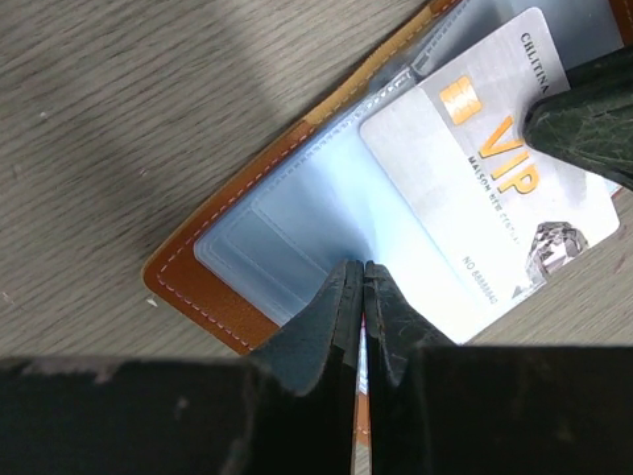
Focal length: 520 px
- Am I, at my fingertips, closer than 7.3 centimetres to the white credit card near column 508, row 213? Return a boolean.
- True
